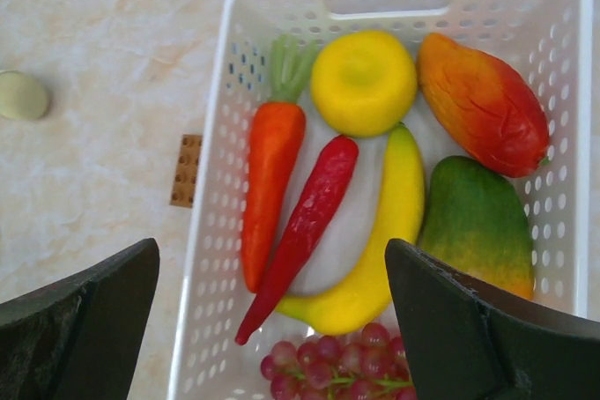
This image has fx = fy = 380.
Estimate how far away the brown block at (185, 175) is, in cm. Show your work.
Actual size ≈ 6.2 cm
Opposite edges: (181, 206), (191, 135)
Size in pixels = √((191 - 181)² + (206 - 135)²) = 72 px
Distance from the camera = focal length · actual size / size in pixels = 380 · 6.2 / 72 = 32.7 cm
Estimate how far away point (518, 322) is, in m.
0.070
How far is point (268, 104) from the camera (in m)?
0.288
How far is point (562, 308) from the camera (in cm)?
18.6
